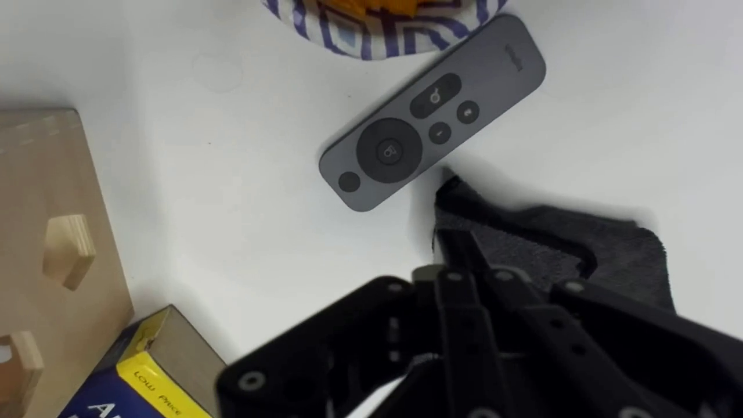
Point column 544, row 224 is 1.7 cm above the tabletop.
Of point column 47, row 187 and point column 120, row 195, point column 120, row 195 is lower.
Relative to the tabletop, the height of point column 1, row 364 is 9.6 cm.
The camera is 25.1 cm above the tabletop.
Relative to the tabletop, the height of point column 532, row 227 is 2.0 cm.
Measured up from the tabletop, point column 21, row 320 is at 8.4 cm.
